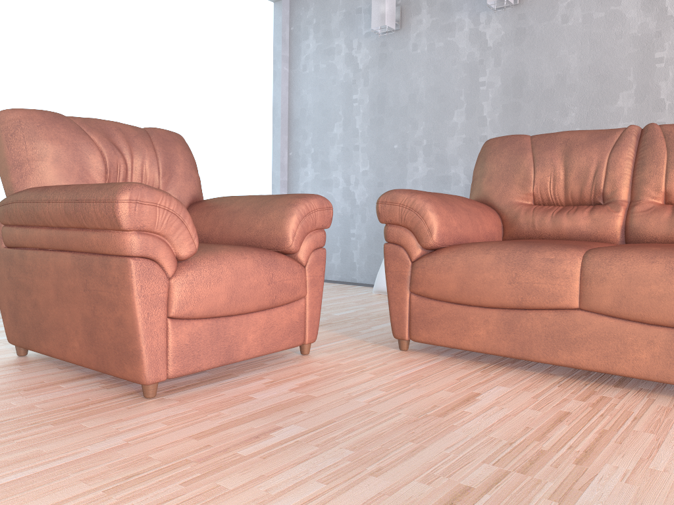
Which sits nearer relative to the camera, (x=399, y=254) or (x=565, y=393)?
(x=565, y=393)

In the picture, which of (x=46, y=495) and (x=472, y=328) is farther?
(x=472, y=328)

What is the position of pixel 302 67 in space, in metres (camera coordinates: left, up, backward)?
(0.29, 1.54, -4.87)

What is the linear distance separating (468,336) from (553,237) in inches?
27.5

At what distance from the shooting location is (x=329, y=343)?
2.48 metres

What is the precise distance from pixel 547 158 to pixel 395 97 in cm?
189

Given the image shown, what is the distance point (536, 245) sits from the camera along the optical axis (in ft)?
6.71

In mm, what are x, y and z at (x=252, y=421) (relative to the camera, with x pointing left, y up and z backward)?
(220, -442, -1521)

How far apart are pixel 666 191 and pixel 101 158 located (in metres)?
2.22

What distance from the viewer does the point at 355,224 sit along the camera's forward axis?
4598 mm

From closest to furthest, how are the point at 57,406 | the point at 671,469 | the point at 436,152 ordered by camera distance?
the point at 671,469, the point at 57,406, the point at 436,152

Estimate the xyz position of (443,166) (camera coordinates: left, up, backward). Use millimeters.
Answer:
(-749, 605, -4112)

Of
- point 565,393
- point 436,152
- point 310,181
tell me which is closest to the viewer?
point 565,393

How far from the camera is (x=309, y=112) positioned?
484 centimetres

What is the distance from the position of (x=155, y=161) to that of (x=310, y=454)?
4.96 feet

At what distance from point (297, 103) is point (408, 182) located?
1.30m

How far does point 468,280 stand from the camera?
2.12 meters

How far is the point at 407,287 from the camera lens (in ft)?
7.56

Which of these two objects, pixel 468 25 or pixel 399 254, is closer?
pixel 399 254

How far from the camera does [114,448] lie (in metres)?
1.34

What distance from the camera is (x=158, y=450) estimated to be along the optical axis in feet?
4.36

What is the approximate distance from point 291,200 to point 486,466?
4.06 ft

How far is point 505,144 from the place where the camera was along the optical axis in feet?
9.36
